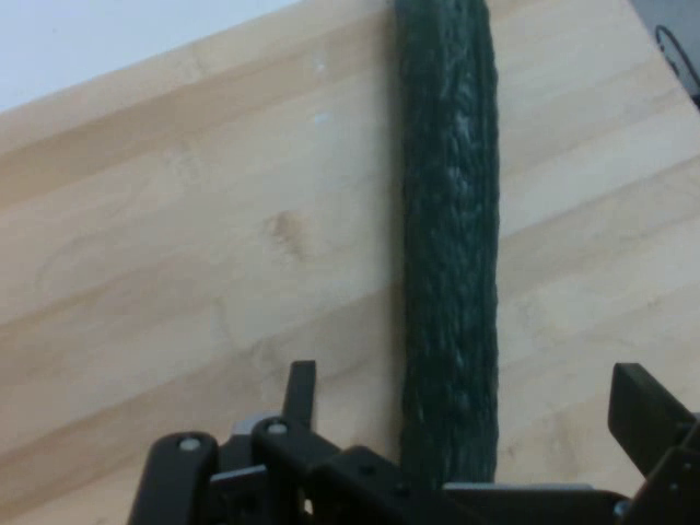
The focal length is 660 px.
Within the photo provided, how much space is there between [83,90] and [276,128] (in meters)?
0.087

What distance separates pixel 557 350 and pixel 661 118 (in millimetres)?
117

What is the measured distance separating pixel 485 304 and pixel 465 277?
0.013 m

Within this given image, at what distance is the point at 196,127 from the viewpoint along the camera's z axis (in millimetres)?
294

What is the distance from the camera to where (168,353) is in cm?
27.0

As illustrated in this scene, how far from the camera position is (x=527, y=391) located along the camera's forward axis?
26.9 cm

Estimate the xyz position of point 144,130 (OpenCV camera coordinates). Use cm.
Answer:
(-9.0, -5.8, 29.3)

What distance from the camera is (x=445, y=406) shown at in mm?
247

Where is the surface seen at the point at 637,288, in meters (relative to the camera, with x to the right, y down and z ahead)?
(0.120, 0.011, 0.281)

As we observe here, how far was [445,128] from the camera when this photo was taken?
269mm

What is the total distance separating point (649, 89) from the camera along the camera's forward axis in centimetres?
30.2

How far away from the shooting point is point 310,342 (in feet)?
0.894

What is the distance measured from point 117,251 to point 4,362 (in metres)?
0.062

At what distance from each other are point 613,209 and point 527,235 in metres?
0.039

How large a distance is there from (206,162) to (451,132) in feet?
0.349

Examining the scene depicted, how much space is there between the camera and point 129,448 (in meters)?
0.261

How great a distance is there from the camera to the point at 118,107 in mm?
295

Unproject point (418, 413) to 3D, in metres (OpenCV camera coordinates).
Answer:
(0.026, 0.058, 0.251)
